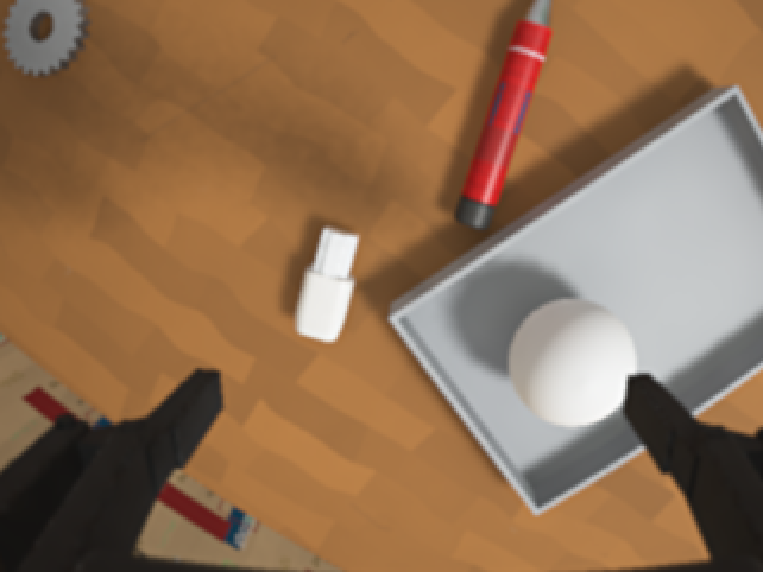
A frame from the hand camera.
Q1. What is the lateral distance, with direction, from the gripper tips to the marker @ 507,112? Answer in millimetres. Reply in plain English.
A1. Taken left-right from the claw, the marker @ 507,112 is located 27 millimetres right.

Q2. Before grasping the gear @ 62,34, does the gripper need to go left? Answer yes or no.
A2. yes

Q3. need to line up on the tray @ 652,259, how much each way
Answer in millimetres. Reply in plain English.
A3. Centering the claw on the tray @ 652,259 means moving it 83 millimetres right and 15 millimetres up.

